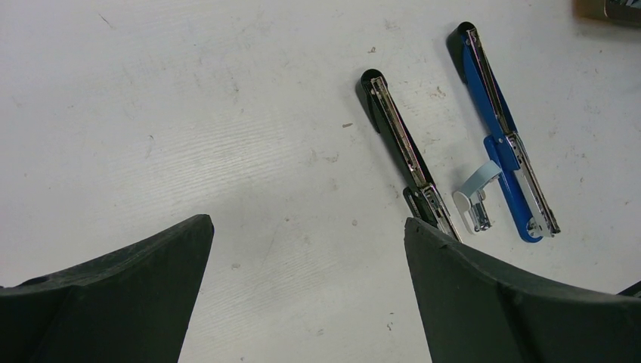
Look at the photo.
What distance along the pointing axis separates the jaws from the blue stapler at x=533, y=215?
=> Close to 15.0 centimeters.
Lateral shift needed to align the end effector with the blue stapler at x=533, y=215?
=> 27.2 centimeters to the right, approximately.
